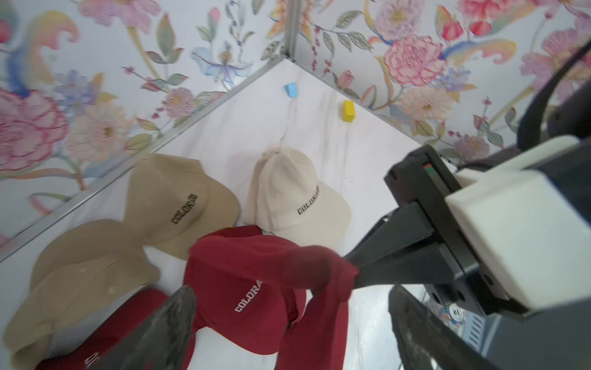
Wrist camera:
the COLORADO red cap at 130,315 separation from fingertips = 16.4 inches
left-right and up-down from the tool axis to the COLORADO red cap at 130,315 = left: 11.0 inches; down: 10.5 inches
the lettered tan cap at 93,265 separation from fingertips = 16.1 inches
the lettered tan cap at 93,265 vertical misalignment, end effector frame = down: 7.0 inches
